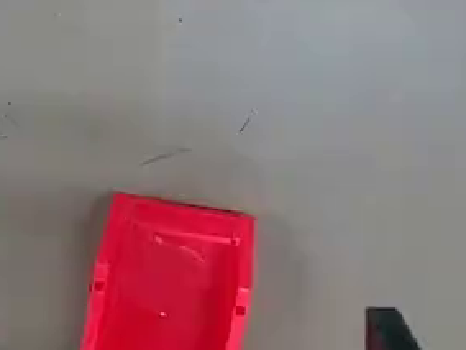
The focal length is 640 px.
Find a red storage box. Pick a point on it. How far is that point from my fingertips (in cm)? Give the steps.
Where the fingertips would meet: at (185, 314), depth ≈ 15.6 cm
Red storage box: at (169, 303), depth ≈ 52.0 cm
Ahead = object depth - fingertip depth = 52.0 - 15.6 = 36.4 cm
Right of the fingertips ≈ -3.3 cm
Down from the fingertips ≈ 11.9 cm
Distance = sqrt(ahead^2 + right^2 + down^2) = sqrt(36.4^2 + (-3.3)^2 + 11.9^2) = 38.4 cm
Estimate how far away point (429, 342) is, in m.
0.529
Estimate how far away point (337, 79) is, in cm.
51.4
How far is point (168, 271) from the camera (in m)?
0.518
